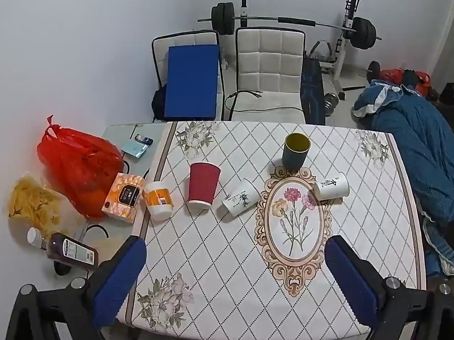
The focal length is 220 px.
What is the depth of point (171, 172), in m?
0.659
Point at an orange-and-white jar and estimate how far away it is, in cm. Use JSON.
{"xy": [159, 203], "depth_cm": 53.9}
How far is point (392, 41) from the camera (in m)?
1.611
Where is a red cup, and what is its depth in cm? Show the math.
Location: (202, 187)
Endpoints: (196, 205), (207, 162)
Span in the image = sqrt((207 - 196)^2 + (205 - 162)^2) = 44 px
True span: about 11.7 cm
Distance = focal length * true span / span in the image = 220 * 11.7 / 44 = 58.5 cm
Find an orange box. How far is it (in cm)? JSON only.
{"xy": [123, 197], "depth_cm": 56.3}
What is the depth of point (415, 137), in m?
1.134
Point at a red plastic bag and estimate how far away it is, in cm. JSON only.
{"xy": [78, 166], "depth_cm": 50.5}
